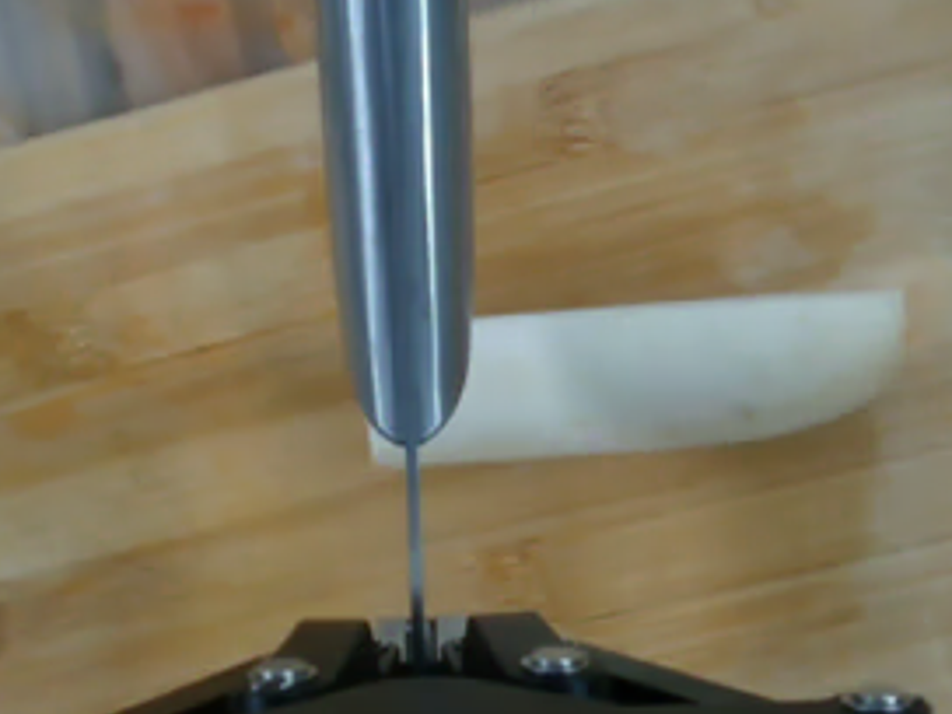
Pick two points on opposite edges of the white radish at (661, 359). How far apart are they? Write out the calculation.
Actual size ~ 3.2 cm
Edge pixels: (657, 302), (668, 449)
Size in the image = sqrt((668 - 657)**2 + (449 - 302)**2) = 147 px
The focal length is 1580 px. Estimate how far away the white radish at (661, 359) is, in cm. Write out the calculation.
Depth = focal length * actual size / size in the image = 1580 * 3.2 / 147 = 34.4 cm
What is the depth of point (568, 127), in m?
0.36
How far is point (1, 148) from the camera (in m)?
0.38
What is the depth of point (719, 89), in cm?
35.6
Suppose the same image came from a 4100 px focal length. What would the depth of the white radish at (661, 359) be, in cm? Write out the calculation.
Depth = focal length * actual size / size in the image = 4100 * 3.2 / 147 = 89.3 cm
